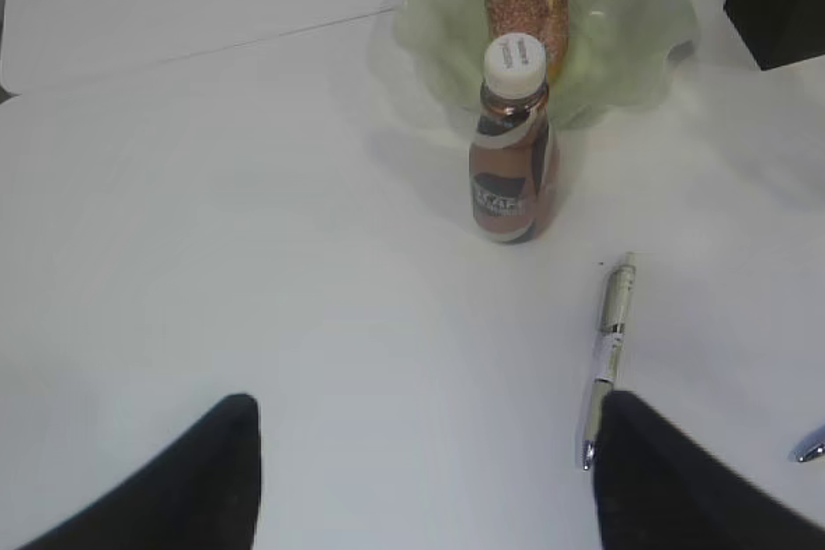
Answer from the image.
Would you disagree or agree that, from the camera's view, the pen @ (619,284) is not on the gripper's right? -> disagree
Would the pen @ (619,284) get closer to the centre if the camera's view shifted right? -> yes
